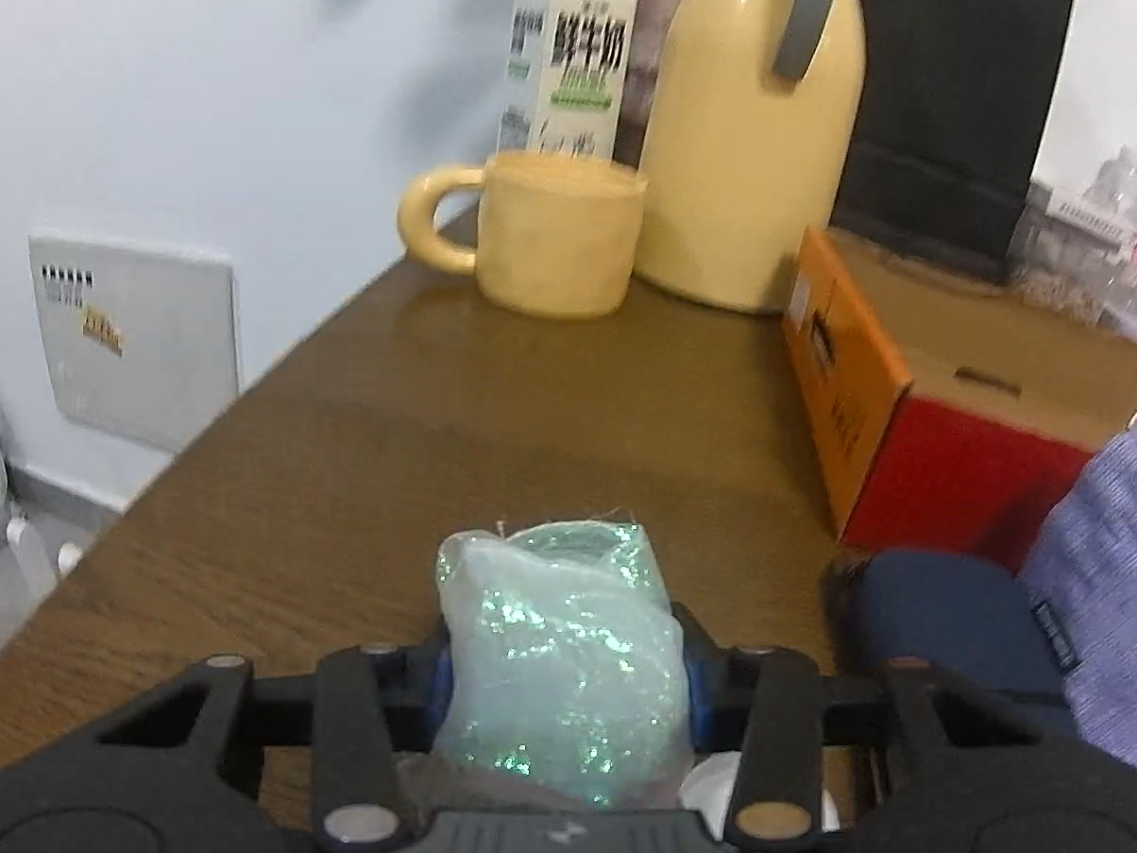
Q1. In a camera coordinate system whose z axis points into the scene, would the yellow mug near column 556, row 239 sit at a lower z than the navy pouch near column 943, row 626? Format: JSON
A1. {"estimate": "no"}

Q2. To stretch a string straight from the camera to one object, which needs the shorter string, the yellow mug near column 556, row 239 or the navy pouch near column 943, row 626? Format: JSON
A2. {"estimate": "the navy pouch"}

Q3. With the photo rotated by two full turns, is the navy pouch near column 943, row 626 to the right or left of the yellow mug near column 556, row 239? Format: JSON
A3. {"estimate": "right"}

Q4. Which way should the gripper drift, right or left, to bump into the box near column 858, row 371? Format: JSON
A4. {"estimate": "right"}

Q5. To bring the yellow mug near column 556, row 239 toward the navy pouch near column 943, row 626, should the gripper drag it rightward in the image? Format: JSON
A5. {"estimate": "yes"}

